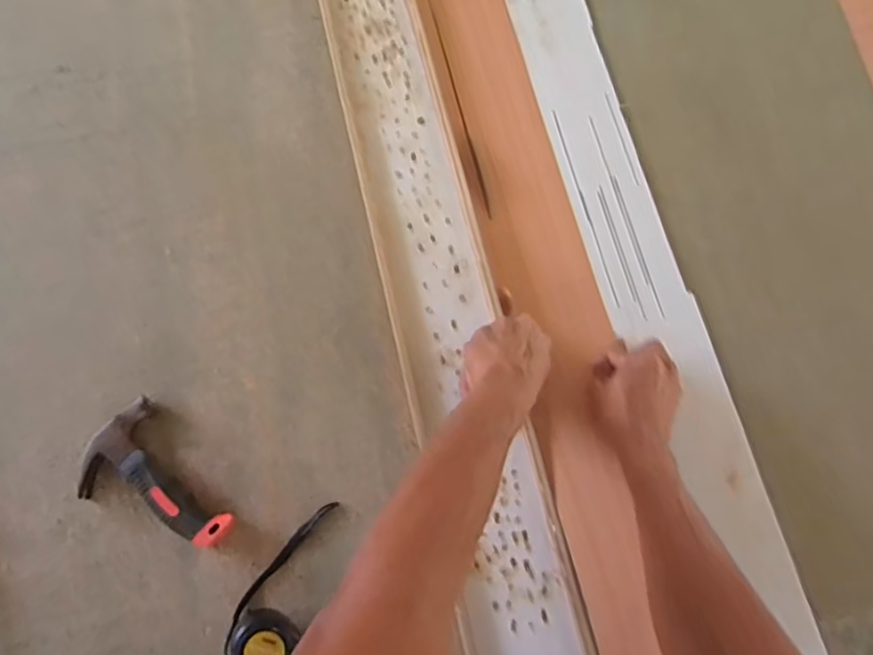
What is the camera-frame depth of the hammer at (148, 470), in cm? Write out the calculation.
Edges: (116, 414), (209, 548)
Real size parallel to the image plane ~ 15.8 cm
Size in pixels = sqrt((209 - 116)**2 + (548 - 414)**2) = 163 px
Focal length ~ 640 px
Distance from the camera = focal length * real size / size in pixels = 640 * 15.8 / 163 = 62.0 cm
